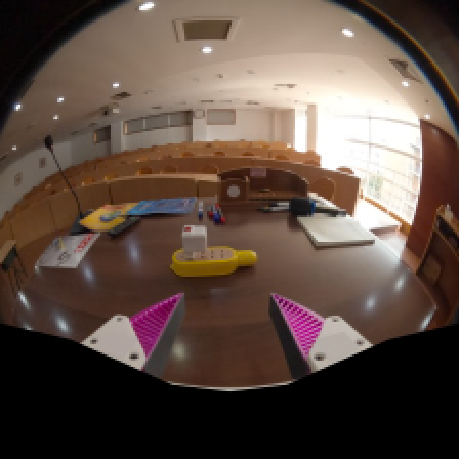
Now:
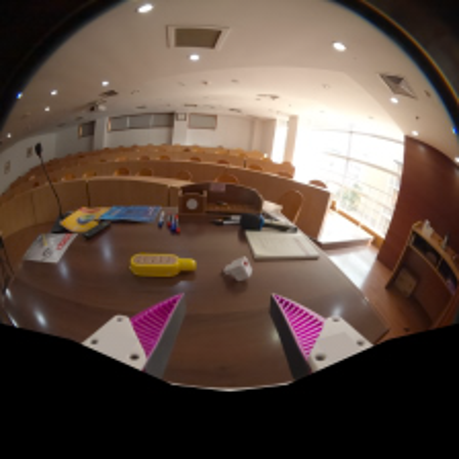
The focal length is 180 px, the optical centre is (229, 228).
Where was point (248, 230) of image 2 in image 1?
[300, 216]
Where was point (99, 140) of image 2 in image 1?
[116, 144]
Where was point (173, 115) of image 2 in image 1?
[190, 113]
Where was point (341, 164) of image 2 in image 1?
[364, 150]
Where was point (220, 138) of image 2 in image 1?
[240, 132]
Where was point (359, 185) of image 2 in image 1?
[383, 171]
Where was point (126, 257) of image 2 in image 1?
[163, 254]
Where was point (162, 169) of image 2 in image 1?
[187, 165]
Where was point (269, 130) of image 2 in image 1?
[289, 120]
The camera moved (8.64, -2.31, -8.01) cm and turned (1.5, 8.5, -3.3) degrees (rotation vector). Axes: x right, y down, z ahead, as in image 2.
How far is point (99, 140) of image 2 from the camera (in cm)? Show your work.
Same point in image 1: (116, 144)
Lens distortion: too large to triangulate
Depth by eye ≈ 517.9 cm
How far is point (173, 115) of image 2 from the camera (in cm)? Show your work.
Same point in image 1: (190, 113)
Lens distortion: too large to triangulate
Depth by eye ≈ 588.7 cm
